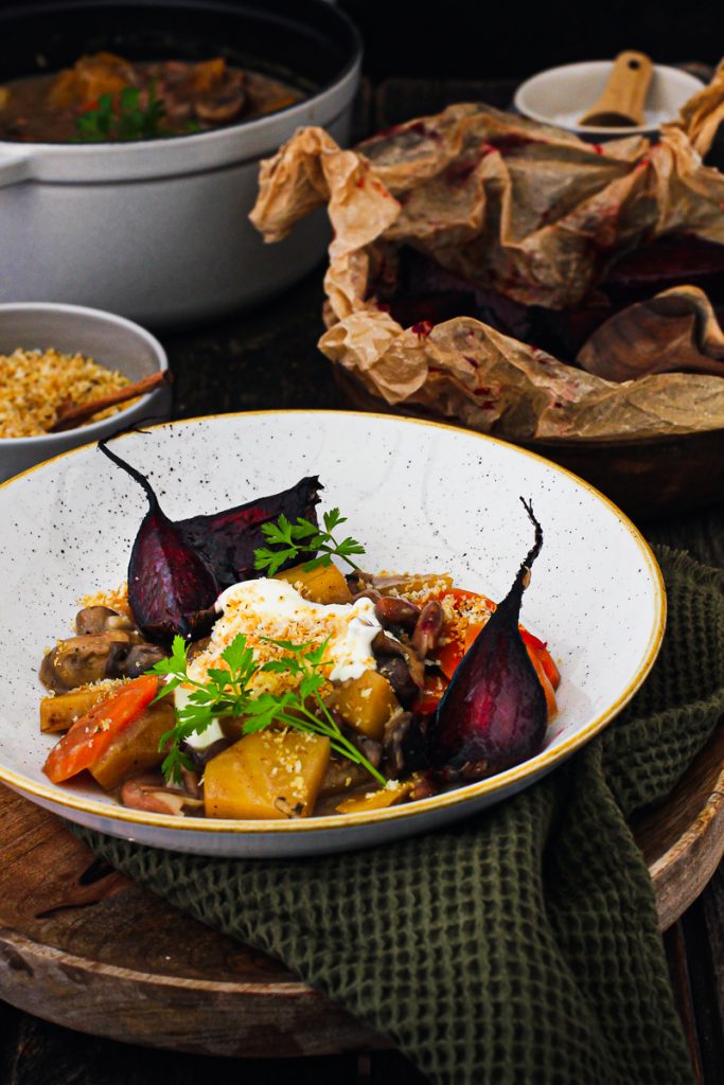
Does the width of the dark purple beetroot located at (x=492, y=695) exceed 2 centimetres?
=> yes
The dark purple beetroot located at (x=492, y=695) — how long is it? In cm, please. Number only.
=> 9.7
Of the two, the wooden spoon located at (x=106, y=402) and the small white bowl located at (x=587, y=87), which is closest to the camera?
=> wooden spoon
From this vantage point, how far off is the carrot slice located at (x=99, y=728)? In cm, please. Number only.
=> 66.2
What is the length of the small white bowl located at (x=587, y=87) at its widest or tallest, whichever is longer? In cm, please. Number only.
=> 12.0
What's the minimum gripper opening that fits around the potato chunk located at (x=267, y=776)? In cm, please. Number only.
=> 2.9
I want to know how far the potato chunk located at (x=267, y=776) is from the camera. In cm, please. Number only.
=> 63.8
